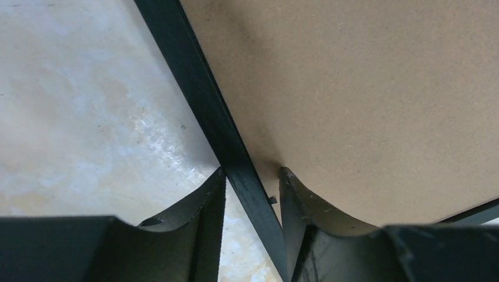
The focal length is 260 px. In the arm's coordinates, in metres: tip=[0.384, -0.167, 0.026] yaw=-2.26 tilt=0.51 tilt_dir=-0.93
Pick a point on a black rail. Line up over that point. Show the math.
Black rail: pixel (200, 94)
Going straight down, the gripper lands at: (252, 170)
Offset right in the picture ≈ -0.027 m
Offset up in the picture ≈ 0.047 m
Picture right, in the arm's axes = (cos(yaw), sin(yaw)) = (cos(-2.26), sin(-2.26)) = (-0.636, -0.772)
Picture up, in the arm's axes = (-sin(yaw), cos(yaw)) = (0.772, -0.636)
Move = offset right × picture right + offset up × picture up = -0.027 × (-0.636, -0.772) + 0.047 × (0.772, -0.636) = (0.053, -0.009) m
Target = tip + move = (0.384, -0.167) + (0.053, -0.009) = (0.437, -0.176) m
Distance to move = √(0.053² + (-0.009)²) = 0.054 m
Lined up to begin with (within 0.02 m)? 0.054 ≥ 0.02, so no
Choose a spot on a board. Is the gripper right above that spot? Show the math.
Board: pixel (365, 88)
Going straight down, the gripper lands at: (252, 170)
Offset right in the picture ≈ 0.063 m
Offset up in the picture ≈ 0.049 m
Picture right, in the arm's axes = (cos(yaw), sin(yaw)) = (cos(-2.26), sin(-2.26)) = (-0.636, -0.772)
Picture up, in the arm's axes = (-sin(yaw), cos(yaw)) = (0.772, -0.636)
Move = offset right × picture right + offset up × picture up = 0.063 × (-0.636, -0.772) + 0.049 × (0.772, -0.636) = (-0.002, -0.080) m
Target = tip + move = (0.384, -0.167) + (-0.002, -0.080) = (0.382, -0.247) m
Distance to move = √((-0.002)² + (-0.080)²) = 0.080 m
Lined up (within 0.02 m)? 0.080 ≥ 0.02, so no
